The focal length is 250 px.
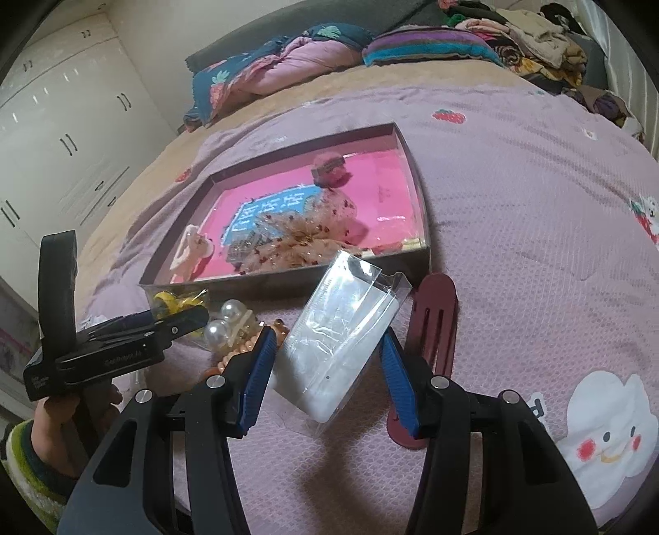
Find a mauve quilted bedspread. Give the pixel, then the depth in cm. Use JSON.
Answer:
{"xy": [514, 197], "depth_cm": 18.6}

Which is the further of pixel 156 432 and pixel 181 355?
pixel 181 355

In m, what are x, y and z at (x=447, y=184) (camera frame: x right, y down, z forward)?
(0.122, -0.087, 0.226)

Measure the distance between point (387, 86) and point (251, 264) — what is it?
639mm

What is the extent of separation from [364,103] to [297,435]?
22.24 inches

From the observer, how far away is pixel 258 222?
227mm

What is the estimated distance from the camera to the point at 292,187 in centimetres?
30.9

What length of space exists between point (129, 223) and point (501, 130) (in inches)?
35.68

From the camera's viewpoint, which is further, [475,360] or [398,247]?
[398,247]

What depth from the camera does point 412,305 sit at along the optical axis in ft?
0.538

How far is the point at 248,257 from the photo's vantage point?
0.198m

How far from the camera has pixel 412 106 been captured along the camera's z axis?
0.379 metres

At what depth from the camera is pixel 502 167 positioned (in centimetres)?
21.4

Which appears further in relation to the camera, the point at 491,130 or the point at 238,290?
the point at 491,130

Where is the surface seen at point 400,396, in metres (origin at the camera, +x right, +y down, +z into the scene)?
(0.026, 0.045, 0.079)

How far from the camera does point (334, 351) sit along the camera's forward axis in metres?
0.110

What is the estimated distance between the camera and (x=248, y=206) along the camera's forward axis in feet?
1.057

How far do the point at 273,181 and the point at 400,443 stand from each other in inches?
13.51
